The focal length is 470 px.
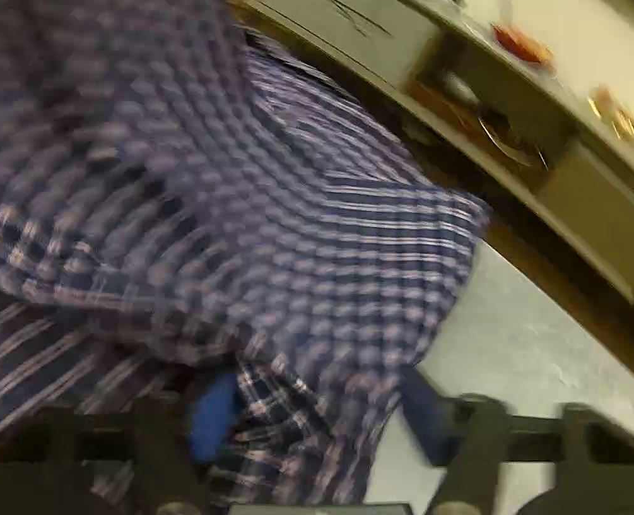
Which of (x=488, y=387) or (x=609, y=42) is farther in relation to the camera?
(x=609, y=42)

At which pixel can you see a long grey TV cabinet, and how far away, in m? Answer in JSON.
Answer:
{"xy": [537, 123], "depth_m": 1.348}

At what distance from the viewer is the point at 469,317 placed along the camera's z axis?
24.2cm

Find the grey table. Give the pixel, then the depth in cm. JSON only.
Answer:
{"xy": [525, 344], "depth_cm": 24.5}

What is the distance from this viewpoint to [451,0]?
1315 mm

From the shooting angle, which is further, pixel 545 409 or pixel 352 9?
pixel 352 9

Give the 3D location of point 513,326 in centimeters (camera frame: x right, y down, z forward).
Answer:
(11.3, 3.9, 25.2)

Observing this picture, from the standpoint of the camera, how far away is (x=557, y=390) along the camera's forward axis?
22.9 centimetres

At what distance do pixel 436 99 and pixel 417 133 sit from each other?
19.7cm

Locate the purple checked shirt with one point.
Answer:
[77, 142]

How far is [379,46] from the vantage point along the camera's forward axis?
1307mm

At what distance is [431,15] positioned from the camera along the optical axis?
118.5 cm

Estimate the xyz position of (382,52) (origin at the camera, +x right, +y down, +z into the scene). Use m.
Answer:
(0.195, -0.615, 1.310)

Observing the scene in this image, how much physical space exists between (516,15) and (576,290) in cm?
93.5

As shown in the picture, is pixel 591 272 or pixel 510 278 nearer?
pixel 510 278

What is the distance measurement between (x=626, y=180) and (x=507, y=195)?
0.397m

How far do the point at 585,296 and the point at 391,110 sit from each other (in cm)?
88.9

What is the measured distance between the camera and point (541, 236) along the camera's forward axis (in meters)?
1.368

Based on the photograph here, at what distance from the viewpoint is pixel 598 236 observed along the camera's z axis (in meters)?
1.160

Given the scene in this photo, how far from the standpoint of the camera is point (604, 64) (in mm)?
1246
